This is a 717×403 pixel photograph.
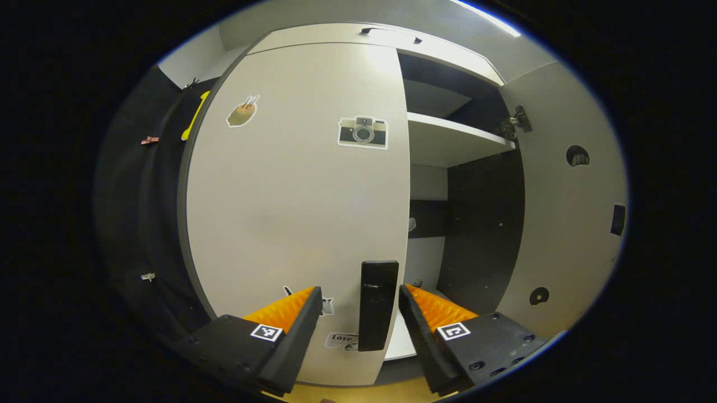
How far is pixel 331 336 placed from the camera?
0.530ft

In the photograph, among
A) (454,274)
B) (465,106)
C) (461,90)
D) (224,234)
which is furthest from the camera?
(454,274)

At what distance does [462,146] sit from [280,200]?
316mm

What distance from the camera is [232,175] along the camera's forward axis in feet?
0.475

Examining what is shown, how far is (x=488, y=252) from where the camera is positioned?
0.304 metres

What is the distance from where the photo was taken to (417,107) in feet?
1.361

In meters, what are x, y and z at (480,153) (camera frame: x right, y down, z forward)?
(0.254, -0.120, 0.290)

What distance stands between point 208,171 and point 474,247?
51.6 cm

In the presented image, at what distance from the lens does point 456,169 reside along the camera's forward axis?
0.427 meters

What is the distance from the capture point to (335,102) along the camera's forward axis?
0.159m

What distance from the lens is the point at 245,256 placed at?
148mm

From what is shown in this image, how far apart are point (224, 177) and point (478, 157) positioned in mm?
451

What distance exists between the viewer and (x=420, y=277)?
1.617ft

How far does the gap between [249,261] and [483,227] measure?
0.431 m

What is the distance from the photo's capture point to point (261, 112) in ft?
0.485

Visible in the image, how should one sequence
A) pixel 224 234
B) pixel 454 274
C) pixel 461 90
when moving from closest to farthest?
pixel 224 234, pixel 461 90, pixel 454 274

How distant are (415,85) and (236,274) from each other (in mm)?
488

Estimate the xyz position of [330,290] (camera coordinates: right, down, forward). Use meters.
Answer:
(-0.027, 0.100, 0.161)

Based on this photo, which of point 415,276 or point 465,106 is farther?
point 415,276

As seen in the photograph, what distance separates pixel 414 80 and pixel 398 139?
258 millimetres

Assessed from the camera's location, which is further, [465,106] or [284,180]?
[465,106]

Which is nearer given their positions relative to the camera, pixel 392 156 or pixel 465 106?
pixel 392 156

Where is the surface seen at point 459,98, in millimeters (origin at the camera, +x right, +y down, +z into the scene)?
(252, -295, 312)
